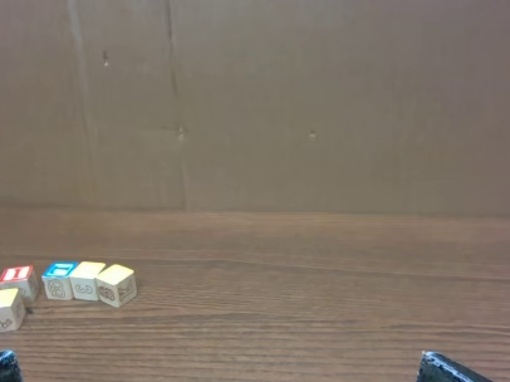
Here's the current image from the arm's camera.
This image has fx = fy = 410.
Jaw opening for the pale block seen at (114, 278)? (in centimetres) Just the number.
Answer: 3.7
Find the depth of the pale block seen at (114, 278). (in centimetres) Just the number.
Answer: 42.6
